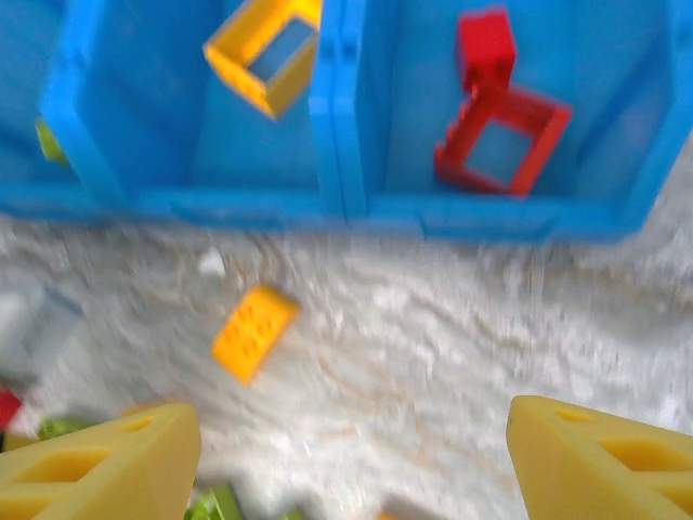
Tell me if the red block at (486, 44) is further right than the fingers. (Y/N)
Y

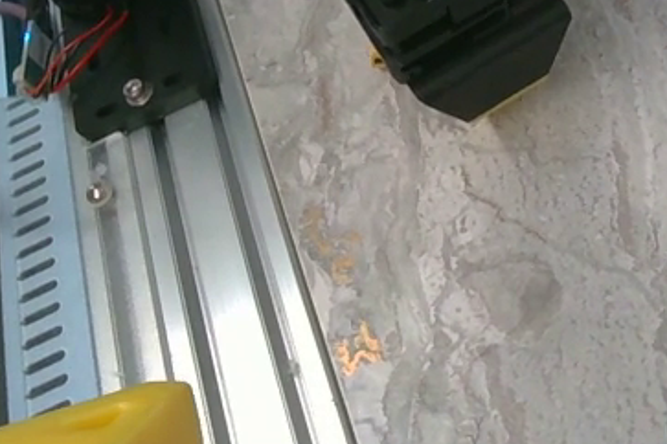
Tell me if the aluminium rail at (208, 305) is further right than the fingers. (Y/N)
N

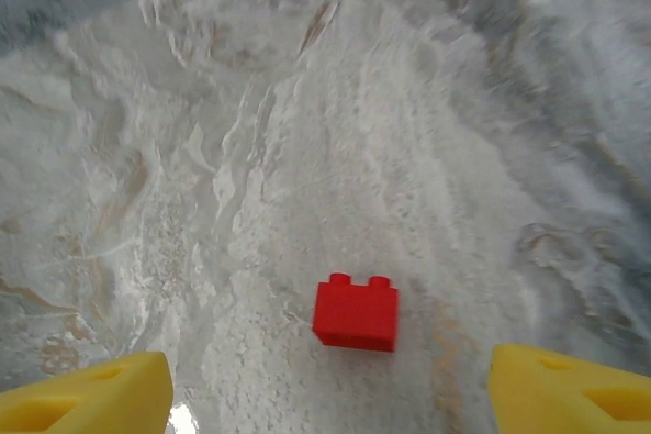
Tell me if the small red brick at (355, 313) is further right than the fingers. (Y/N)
Y

